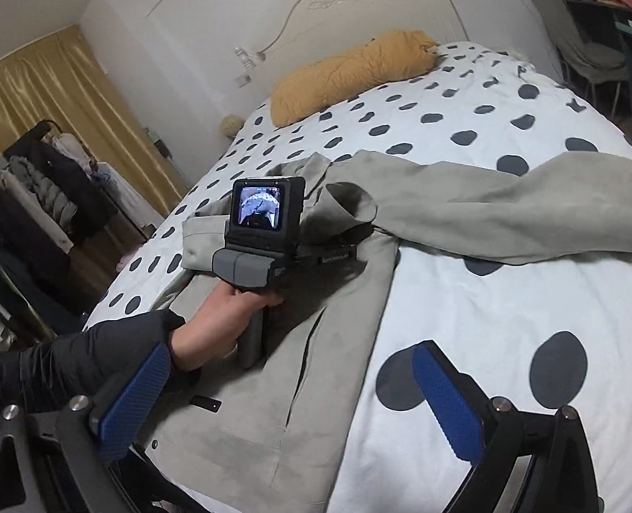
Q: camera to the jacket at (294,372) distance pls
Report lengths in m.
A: I'd say 0.275 meters.
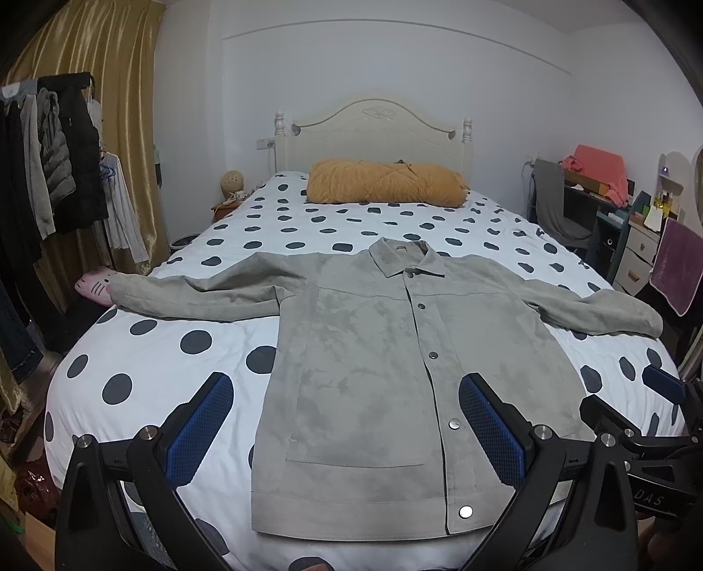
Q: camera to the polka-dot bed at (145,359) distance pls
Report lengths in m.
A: I'd say 0.351 meters.
